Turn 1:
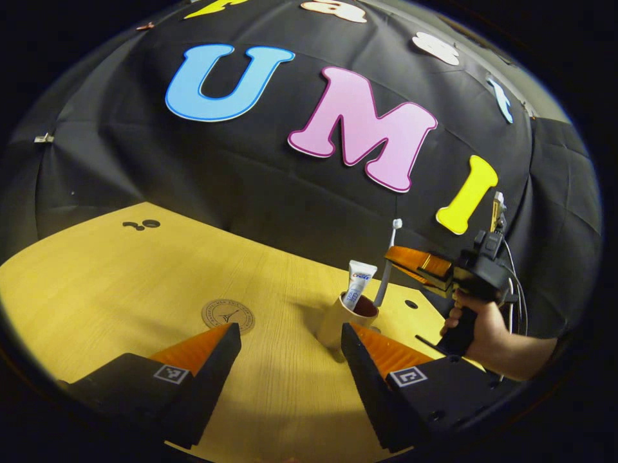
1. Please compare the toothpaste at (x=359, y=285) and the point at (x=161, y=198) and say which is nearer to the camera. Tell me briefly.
The toothpaste at (x=359, y=285) is closer.
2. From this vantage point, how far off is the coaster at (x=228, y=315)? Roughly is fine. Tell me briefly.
That's 29 centimetres.
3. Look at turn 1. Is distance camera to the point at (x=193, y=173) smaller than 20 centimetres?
Nope
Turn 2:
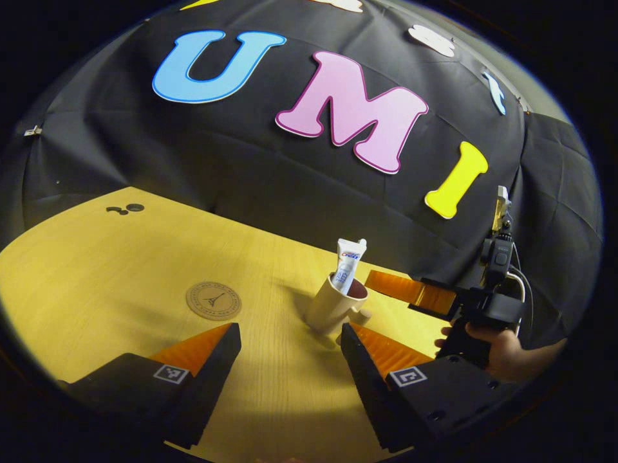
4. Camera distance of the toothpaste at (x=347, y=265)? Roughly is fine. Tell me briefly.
The toothpaste at (x=347, y=265) sits about 32 centimetres away.
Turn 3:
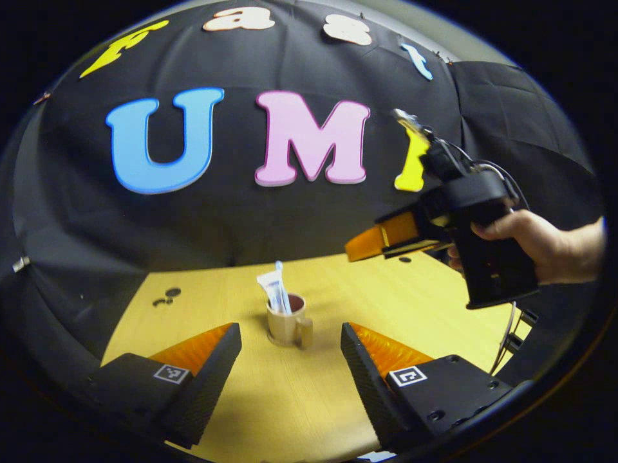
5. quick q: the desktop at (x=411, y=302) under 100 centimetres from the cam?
Yep
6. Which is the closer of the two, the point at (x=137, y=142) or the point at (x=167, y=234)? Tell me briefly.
That's the point at (x=137, y=142).
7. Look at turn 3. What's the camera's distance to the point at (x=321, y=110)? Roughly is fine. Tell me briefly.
Looks like 49 centimetres.
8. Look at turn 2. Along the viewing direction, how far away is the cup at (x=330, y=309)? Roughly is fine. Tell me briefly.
Roughly 29 centimetres from the viewpoint.
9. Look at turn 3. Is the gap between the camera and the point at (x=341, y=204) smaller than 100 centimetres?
Yep
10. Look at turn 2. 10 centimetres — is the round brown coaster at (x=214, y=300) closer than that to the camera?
Nope
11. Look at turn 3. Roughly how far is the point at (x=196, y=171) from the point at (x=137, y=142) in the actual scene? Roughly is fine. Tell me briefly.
I'd say 21 centimetres.
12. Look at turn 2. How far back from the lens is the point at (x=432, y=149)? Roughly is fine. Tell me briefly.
48 centimetres.
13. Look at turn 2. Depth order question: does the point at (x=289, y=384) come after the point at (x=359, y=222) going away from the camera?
Nope
